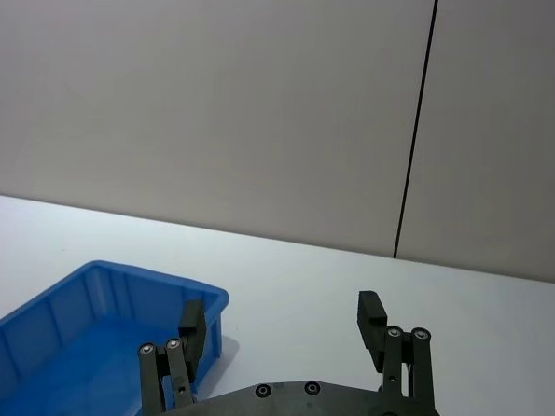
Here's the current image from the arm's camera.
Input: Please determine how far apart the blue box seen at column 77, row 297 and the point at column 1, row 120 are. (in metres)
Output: 0.530 metres
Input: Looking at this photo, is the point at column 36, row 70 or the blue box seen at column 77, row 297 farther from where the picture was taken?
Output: the point at column 36, row 70
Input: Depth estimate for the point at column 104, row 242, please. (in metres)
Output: 0.603 metres
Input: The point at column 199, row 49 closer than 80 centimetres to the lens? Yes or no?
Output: yes
